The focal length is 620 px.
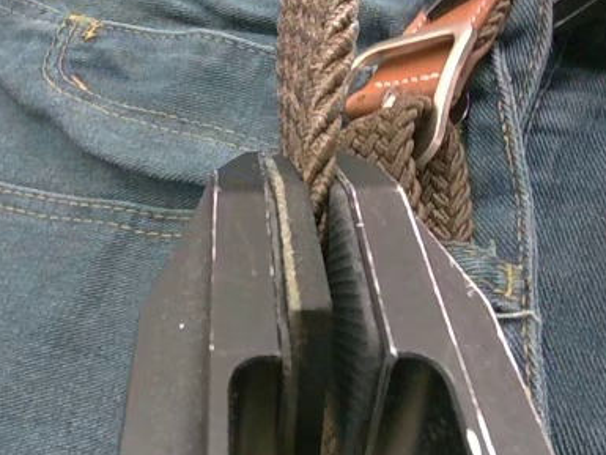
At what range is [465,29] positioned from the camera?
165 millimetres

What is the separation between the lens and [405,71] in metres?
0.172

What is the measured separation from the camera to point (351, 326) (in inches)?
2.67

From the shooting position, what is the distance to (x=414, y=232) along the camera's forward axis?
0.073m

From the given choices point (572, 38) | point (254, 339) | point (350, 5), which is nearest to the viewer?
point (254, 339)

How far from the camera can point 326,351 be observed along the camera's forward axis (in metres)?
0.066

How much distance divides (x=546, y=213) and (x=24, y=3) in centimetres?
21.0

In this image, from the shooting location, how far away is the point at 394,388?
63mm

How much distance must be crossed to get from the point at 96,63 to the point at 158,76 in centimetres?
2.7

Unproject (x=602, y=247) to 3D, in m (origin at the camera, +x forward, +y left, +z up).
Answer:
(0.162, -0.074, -0.005)

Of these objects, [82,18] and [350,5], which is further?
[82,18]

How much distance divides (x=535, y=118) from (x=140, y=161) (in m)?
0.119

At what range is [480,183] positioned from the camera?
16.7 cm

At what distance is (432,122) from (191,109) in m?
0.086

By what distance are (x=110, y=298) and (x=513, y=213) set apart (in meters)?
0.112

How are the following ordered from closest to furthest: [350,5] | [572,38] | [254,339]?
[254,339]
[350,5]
[572,38]

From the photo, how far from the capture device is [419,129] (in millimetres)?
151

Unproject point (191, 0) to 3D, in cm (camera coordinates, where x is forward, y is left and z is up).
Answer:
(23.1, 4.3, 8.8)

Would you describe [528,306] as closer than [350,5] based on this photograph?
No

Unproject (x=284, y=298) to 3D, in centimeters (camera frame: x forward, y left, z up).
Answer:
(6.6, 0.2, -0.7)

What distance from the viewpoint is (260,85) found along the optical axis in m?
0.202

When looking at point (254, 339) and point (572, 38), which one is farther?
point (572, 38)

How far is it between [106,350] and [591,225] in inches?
5.16
